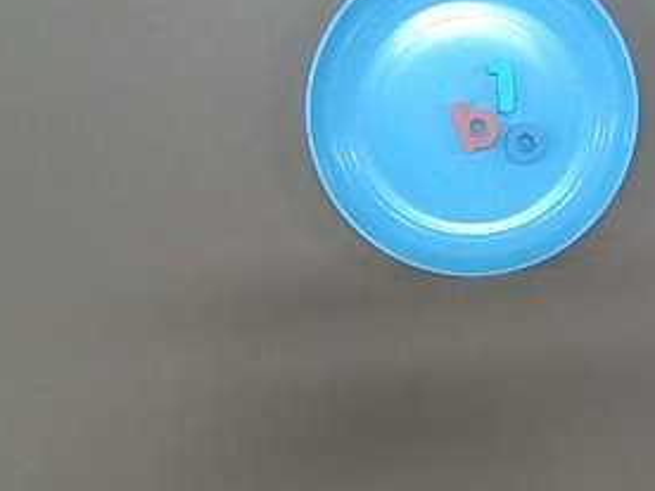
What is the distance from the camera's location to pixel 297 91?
1.877 ft

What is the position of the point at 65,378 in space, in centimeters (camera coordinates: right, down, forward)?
(-16.9, 8.6, 62.9)

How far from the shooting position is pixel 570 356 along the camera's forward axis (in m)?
0.584

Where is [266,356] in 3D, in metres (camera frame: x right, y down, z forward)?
(-0.038, 0.072, 0.609)

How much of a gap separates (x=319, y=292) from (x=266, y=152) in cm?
9.5

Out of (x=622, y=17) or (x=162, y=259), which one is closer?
(x=622, y=17)

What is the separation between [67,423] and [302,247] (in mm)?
198

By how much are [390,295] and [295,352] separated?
0.072 metres

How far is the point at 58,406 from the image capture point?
634mm

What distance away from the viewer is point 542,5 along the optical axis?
53.2 cm

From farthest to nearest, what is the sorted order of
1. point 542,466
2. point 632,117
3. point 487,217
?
point 542,466, point 487,217, point 632,117

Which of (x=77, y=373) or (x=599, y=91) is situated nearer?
(x=599, y=91)

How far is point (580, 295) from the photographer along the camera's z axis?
575 millimetres

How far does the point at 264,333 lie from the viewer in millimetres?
606

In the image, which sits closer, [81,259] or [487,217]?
[487,217]

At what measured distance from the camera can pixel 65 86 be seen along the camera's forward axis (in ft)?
1.935

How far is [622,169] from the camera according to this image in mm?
534

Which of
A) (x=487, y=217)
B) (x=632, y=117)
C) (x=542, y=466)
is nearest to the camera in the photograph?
(x=632, y=117)

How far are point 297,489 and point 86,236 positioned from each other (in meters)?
0.215

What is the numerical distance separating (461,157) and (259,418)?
0.711 ft

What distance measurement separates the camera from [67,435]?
2.090 ft

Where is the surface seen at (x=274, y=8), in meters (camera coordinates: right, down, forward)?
(-0.032, -0.145, 0.564)

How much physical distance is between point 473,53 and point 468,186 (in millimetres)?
81
